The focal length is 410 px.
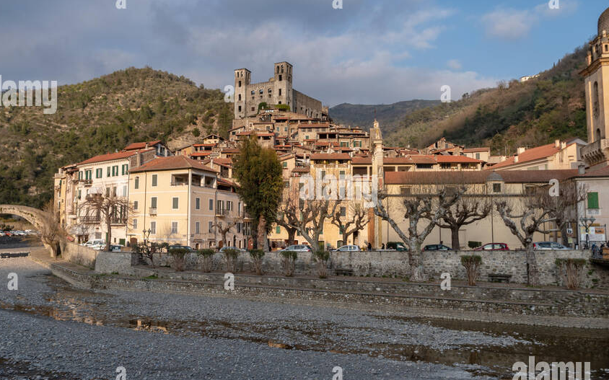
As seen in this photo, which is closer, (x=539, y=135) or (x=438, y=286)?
(x=438, y=286)

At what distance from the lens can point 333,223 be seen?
41176 mm

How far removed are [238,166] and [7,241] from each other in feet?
209

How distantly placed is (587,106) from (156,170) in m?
46.4

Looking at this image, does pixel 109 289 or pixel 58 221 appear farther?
pixel 58 221

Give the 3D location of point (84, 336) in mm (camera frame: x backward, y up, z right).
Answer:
(-17293, -6132, -9066)

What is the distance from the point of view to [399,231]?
84.6ft

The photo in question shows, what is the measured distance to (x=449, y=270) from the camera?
26.5m

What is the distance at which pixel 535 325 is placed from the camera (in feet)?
64.9

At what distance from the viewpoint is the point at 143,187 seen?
46.7 m

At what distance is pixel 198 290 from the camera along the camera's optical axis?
94.8 ft

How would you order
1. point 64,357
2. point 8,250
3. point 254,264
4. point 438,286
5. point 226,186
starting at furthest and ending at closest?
point 8,250 → point 226,186 → point 254,264 → point 438,286 → point 64,357

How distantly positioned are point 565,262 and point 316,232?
18.1m

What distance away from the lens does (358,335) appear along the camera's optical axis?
58.9 ft

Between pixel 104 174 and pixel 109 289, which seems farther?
pixel 104 174

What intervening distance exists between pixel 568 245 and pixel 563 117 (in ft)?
181

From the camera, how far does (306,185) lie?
4500cm

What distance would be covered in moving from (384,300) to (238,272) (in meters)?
12.6

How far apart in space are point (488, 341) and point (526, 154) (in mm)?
40188

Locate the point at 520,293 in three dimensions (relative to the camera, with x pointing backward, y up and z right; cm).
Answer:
(-2104, -571, 1189)

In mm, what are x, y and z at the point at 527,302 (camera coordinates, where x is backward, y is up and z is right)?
(-20608, -6071, 12031)

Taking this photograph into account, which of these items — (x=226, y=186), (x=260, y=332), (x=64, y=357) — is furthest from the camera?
(x=226, y=186)

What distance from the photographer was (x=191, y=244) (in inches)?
1698
